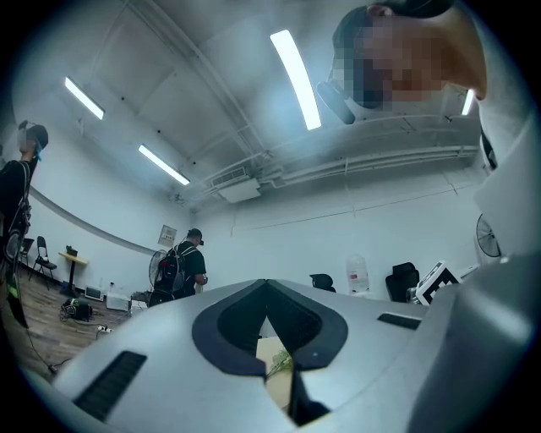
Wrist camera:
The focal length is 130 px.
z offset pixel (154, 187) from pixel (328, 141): 2.0 ft.
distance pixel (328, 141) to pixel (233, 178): 6.9 ft.
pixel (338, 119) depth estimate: 6.6 ft.
